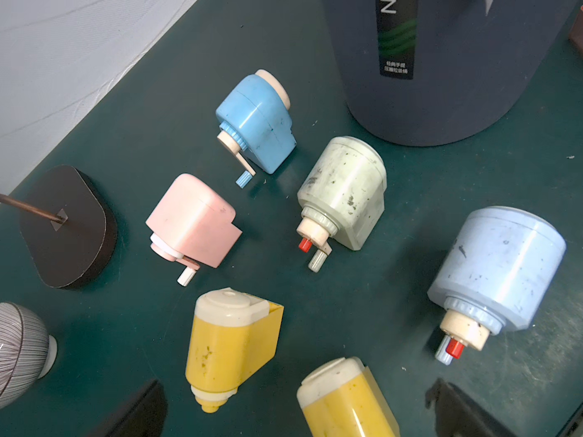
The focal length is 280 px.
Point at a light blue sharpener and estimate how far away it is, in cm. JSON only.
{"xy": [254, 116], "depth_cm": 27.5}
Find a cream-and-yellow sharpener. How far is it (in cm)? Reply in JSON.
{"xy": [237, 320], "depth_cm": 20.1}
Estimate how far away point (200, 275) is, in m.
0.32
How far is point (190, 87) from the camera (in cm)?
43.4
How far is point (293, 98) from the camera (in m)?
0.37
